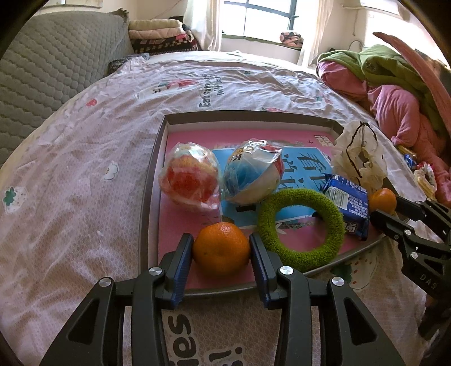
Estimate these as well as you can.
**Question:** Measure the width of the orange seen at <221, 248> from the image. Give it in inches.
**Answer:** 1.5 inches.

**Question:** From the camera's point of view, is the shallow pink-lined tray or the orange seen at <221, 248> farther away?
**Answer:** The shallow pink-lined tray.

